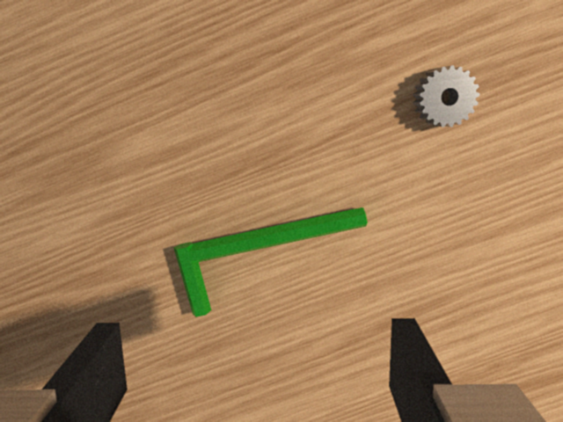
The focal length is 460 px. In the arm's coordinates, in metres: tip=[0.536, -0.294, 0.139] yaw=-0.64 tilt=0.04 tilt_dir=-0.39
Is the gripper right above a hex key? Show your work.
Hex key: pixel (254, 242)
Spot straight below the gripper: (261, 250)
Gap right in the picture ≈ -0.003 m
Gap up in the picture ≈ 0.007 m
Picture right, in the arm's axes = (cos(yaw), sin(yaw)) = (cos(-0.64), sin(-0.64)) = (0.802, -0.597)
Picture up, in the arm's axes = (-sin(yaw), cos(yaw)) = (0.597, 0.802)
Move = gap right × picture right + gap up × picture up = -0.003 × (0.802, -0.597) + 0.007 × (0.597, 0.802) = (0.002, 0.007) m
Goal = tip + move = (0.536, -0.294) + (0.002, 0.007) = (0.538, -0.287) m
Distance to move = √(0.002² + 0.007²) = 0.007 m
Lined up (within 0.02 m)? 0.007 < 0.02, so yes
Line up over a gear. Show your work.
Gear: pixel (456, 99)
Spot straight below the gripper: (261, 250)
Gap right in the picture ≈ 0.083 m
Gap up in the picture ≈ 0.067 m
Picture right, in the arm's axes = (cos(yaw), sin(yaw)) = (cos(-0.64), sin(-0.64)) = (0.802, -0.597)
Picture up, in the arm's axes = (-sin(yaw), cos(yaw)) = (0.597, 0.802)
Move = gap right × picture right + gap up × picture up = 0.083 × (0.802, -0.597) + 0.067 × (0.597, 0.802) = (0.107, 0.004) m
Goal = tip + move = (0.536, -0.294) + (0.107, 0.004) = (0.643, -0.290) m
Distance to move = √(0.107² + 0.004²) = 0.107 m
Lined up to begin with (within 0.02 m)? 0.107 ≥ 0.02, so no
